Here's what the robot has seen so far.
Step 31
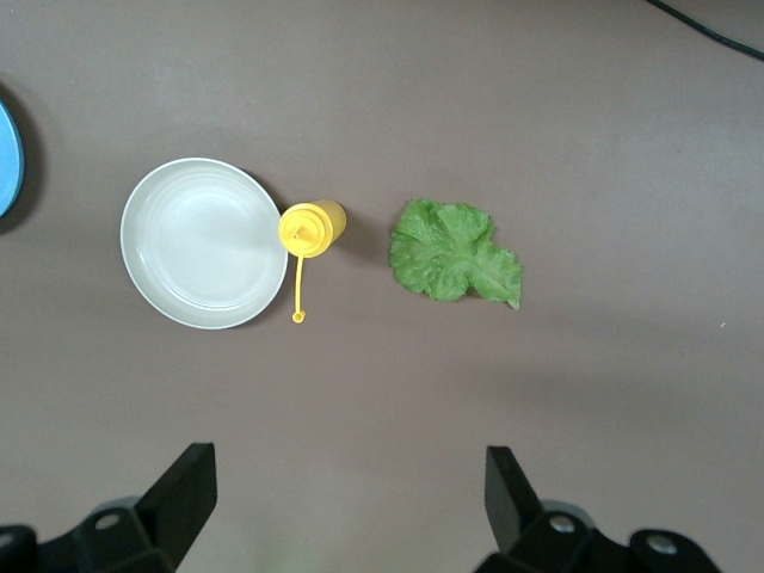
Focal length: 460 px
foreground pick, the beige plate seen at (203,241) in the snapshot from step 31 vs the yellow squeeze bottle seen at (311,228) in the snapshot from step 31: yellow squeeze bottle
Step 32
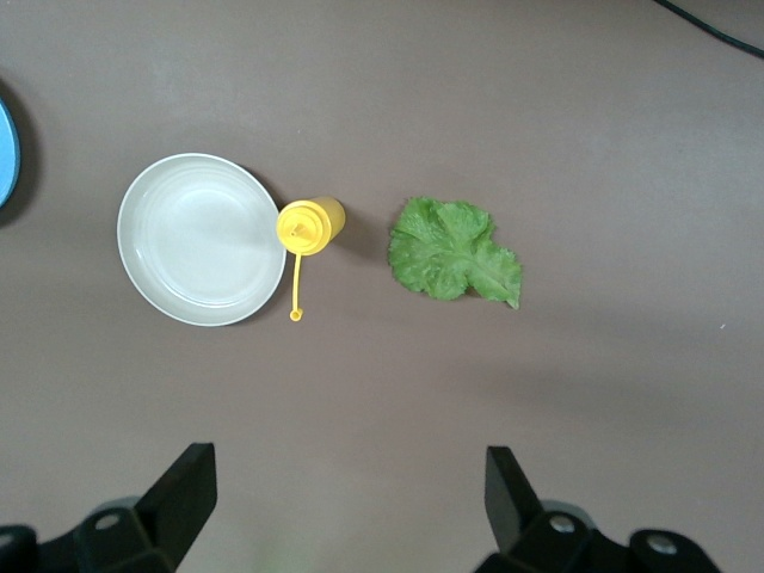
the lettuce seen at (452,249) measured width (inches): 5.7
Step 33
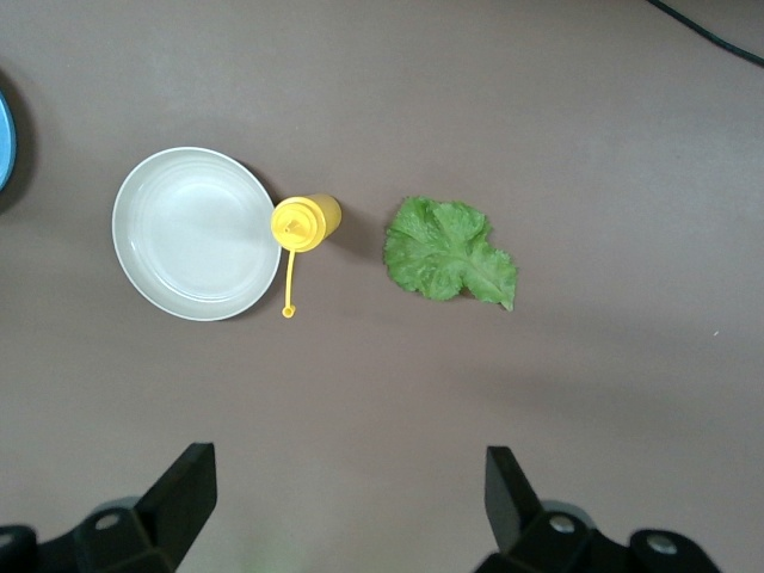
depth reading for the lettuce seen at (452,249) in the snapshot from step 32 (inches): 20.6
